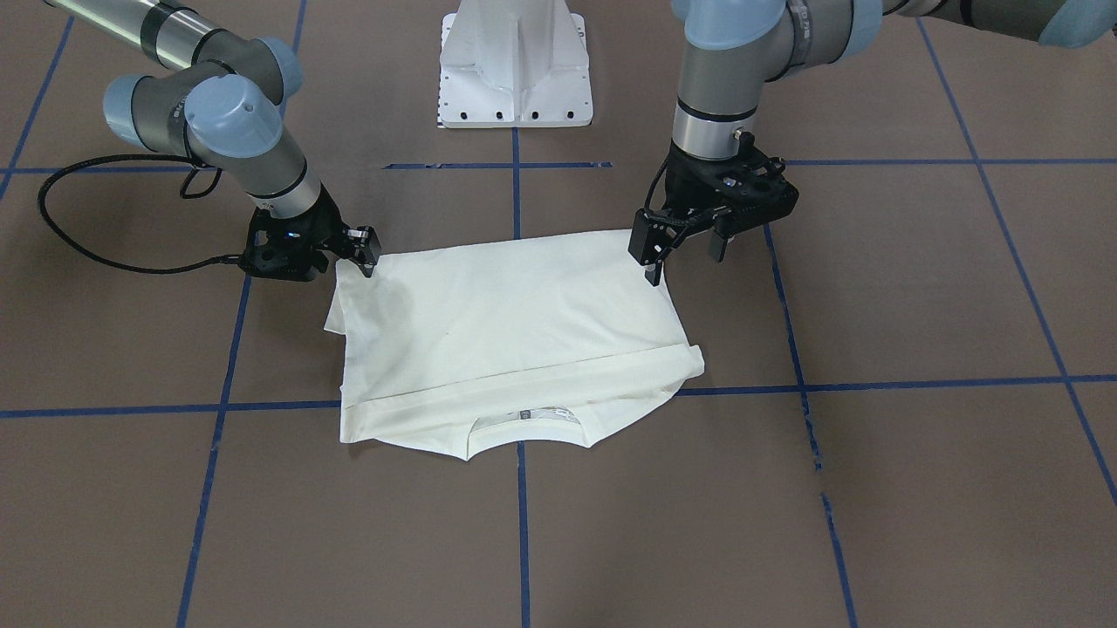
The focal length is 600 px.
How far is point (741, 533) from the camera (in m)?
0.774
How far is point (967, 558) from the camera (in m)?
0.772
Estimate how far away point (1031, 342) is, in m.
0.909
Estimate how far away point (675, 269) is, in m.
0.928
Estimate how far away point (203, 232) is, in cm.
92.0
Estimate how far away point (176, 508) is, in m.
0.754
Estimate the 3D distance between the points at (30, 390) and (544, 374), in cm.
68.7
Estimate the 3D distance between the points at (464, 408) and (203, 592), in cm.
37.2
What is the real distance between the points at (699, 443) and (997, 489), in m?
0.403
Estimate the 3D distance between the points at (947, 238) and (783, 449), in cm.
47.3
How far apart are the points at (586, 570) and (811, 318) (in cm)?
49.4
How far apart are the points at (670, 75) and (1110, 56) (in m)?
0.876
